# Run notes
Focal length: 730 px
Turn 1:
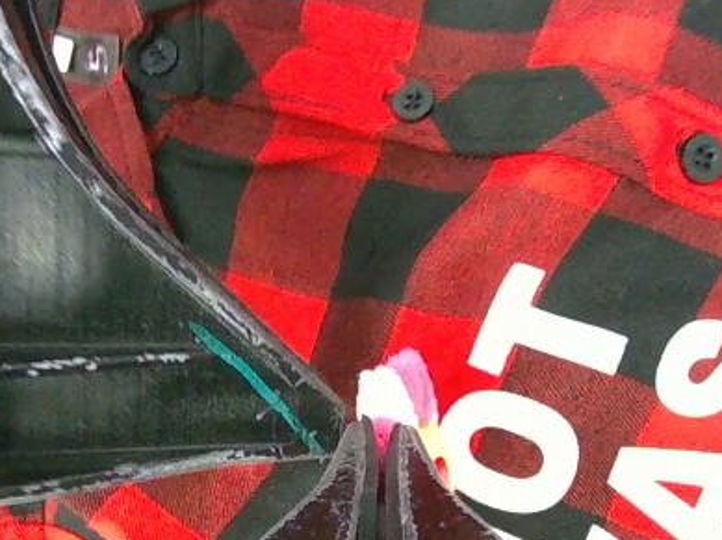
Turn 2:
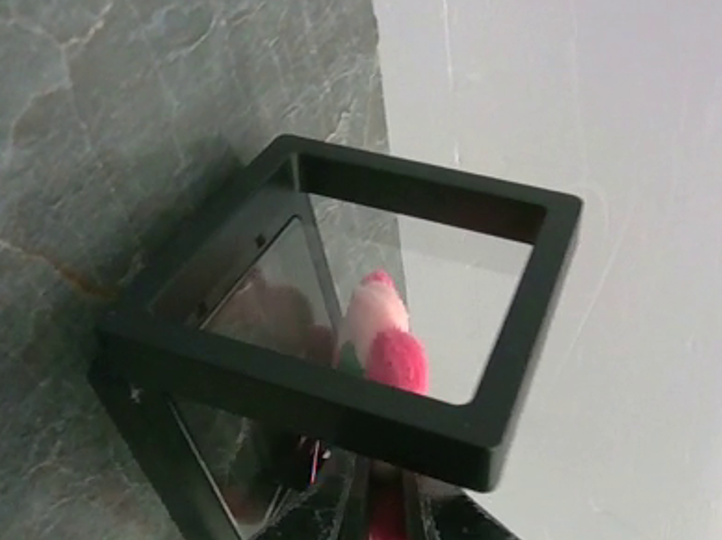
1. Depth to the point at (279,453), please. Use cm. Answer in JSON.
{"result_cm": 17.6}
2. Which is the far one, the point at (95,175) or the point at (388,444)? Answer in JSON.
{"result": "point at (95,175)"}
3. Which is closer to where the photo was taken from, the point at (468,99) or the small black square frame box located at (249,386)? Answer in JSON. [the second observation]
{"result": "small black square frame box located at (249,386)"}
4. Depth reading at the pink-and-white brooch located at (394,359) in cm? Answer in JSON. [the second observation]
{"result_cm": 12.5}
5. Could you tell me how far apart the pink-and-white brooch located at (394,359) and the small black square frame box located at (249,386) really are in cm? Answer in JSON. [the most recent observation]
{"result_cm": 2.6}
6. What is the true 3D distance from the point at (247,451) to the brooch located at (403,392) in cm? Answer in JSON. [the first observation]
{"result_cm": 3.9}
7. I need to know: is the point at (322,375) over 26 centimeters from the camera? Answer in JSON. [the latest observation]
{"result": false}
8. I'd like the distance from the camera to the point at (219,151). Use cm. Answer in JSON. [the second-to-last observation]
{"result_cm": 24.0}
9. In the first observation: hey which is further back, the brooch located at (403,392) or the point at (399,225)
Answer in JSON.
{"result": "point at (399,225)"}
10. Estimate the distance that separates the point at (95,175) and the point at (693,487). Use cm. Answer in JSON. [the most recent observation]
{"result_cm": 28.6}
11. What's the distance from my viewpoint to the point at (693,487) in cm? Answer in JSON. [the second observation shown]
{"result_cm": 30.7}
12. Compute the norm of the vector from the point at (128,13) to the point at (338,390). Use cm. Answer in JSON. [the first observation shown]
{"result_cm": 14.1}
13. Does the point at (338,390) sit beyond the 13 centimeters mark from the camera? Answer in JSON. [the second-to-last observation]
{"result": true}
